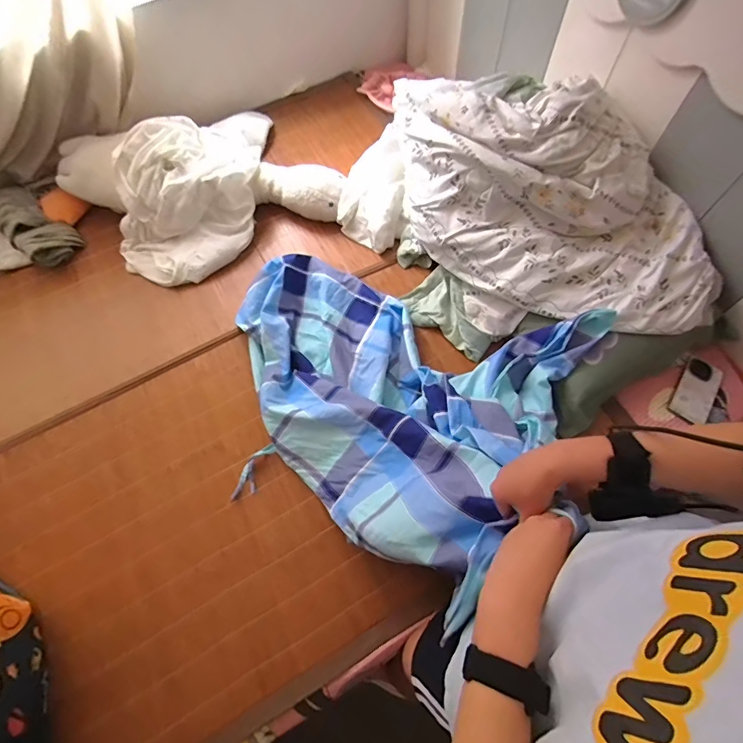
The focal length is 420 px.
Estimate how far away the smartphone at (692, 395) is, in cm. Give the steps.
Opposite edges: (712, 366), (686, 423)
Physical size parallel to the image plane ≈ 13.2 cm
Apparent size = √((712 − 686)² + (423 − 366)²) = 63 px
Depth = focal length × physical size / apparent size = 420 × 13.2 / 63 = 88.0 cm
